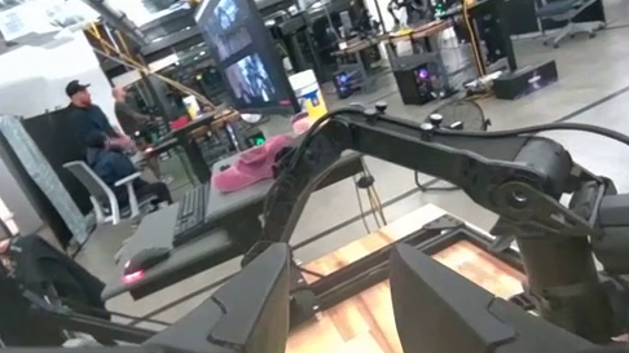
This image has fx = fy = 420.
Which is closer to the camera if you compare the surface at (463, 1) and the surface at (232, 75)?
I'd say the surface at (232, 75).
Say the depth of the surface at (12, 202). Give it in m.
Around 4.82 meters.
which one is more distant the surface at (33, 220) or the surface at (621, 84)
The surface at (33, 220) is farther.
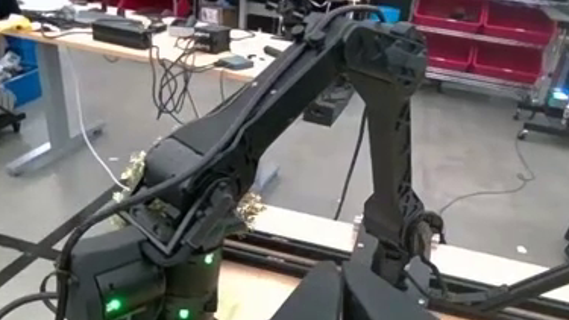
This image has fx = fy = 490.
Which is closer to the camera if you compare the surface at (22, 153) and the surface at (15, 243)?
I'd say the surface at (15, 243).
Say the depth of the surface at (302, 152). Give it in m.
Around 3.21 meters.
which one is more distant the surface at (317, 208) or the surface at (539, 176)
The surface at (539, 176) is farther.
